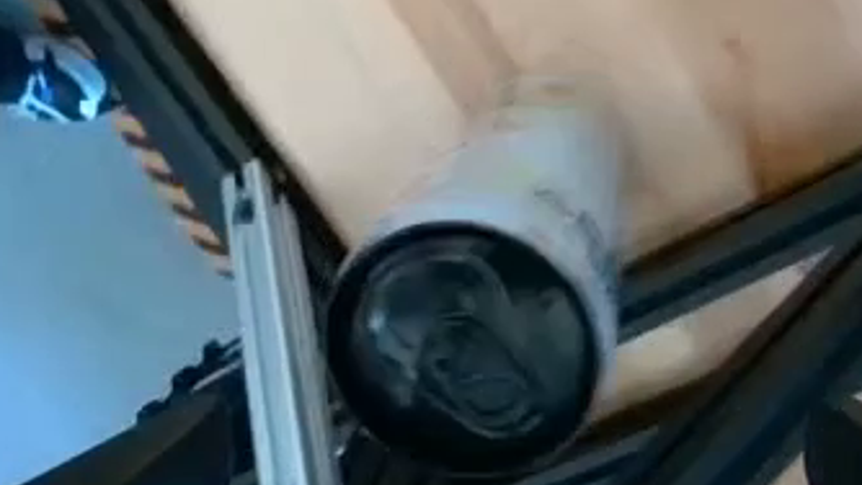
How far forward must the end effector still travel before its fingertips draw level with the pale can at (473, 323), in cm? 5.2 centimeters
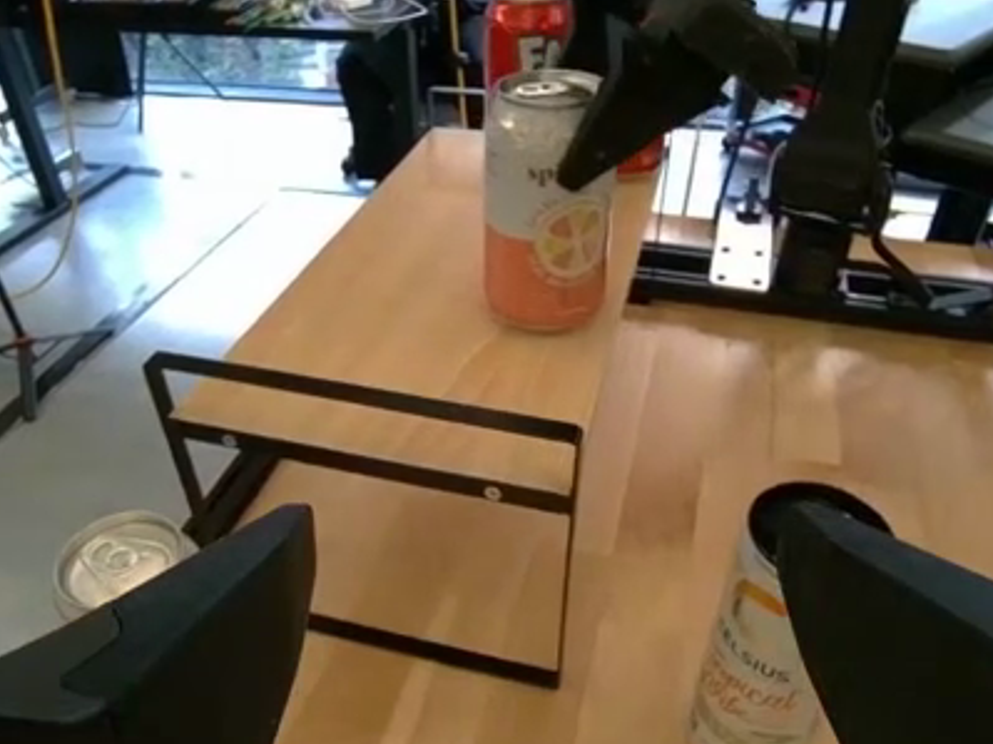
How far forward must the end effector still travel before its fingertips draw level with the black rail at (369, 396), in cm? 22.7 centimeters
